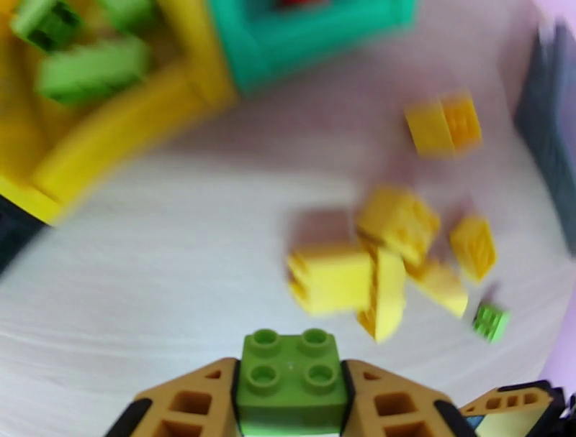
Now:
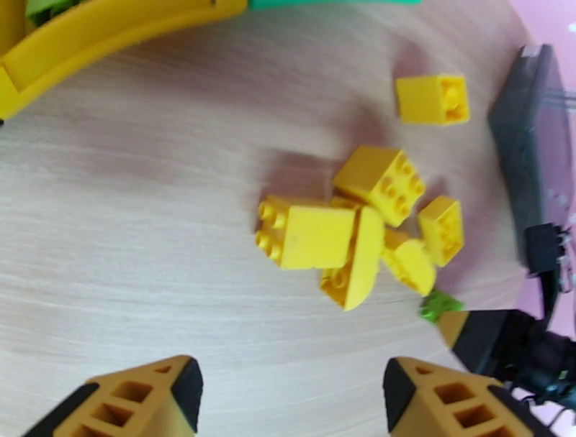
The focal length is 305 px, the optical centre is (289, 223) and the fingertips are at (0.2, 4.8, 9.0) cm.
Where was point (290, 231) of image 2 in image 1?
[312, 283]
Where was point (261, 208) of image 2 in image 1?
[289, 262]
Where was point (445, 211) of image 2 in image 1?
[472, 231]
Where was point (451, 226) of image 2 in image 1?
[480, 244]
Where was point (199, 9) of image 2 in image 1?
[194, 108]
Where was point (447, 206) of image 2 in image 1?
[473, 226]
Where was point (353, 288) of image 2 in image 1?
[381, 322]
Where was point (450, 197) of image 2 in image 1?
[477, 214]
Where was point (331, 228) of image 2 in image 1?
[349, 274]
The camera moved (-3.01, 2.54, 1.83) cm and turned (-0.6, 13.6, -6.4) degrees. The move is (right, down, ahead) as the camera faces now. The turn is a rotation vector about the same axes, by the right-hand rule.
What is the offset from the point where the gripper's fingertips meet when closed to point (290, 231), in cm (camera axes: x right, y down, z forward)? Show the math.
In image 1: (312, 283)
Lens distortion: small
Without the rotation = (312, 283) rotated by (0.6, -13.6, 6.4) degrees = (233, 279)
Disparity in x = 233 - 290 = -57 px
Pixels from centre = 233 - 289 = -56 px
Depth = (focal length × move right - pixels from centre × move ahead) / disparity = (305 × (-3.01) - (-56) × 1.83) / (-57) = (-918.05 - (-102.48)) / (-57) = -815.57 / (-57) = 14.3 cm
Right of the camera = (x - centre x) × depth / focal length = (290 - 289) × 14.3 / 305 = 0.0 cm
Down from the camera = (y - centre y) × depth / focal length = (231 - 223) × 14.3 / 305 = 0.4 cm
From the fingertips = (right, down, depth) - fingertips = (0.0, 0.4, 14.3) - (0.2, 4.8, 9.0) = (-0.2, -4.4, 5.3) cm
Between the fingers? no
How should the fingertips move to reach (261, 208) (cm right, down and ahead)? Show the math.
In image 1: (289, 262)
Lens distortion: small
Without the rotation = (289, 262) rotated by (0.6, -13.6, 6.4) degrees = (211, 256)
Disparity in x = 211 - 261 = -50 px
Pixels from centre = 211 - 289 = -78 px
Depth = (focal length × move right - pixels from centre × move ahead) / disparity = (305 × (-3.01) - (-78) × 1.83) / (-50) = (-918.05 - (-142.74)) / (-50) = -775.31 / (-50) = 15.5 cm
Right of the camera = (x - centre x) × depth / focal length = (261 - 289) × 15.5 / 305 = -1.4 cm
Down from the camera = (y - centre y) × depth / focal length = (208 - 223) × 15.5 / 305 = -0.8 cm
From the fingertips = (right, down, depth) - fingertips = (-1.4, -0.8, 15.5) - (0.2, 4.8, 9.0) = (-1.6, -5.6, 6.5) cm
Between the fingers? no
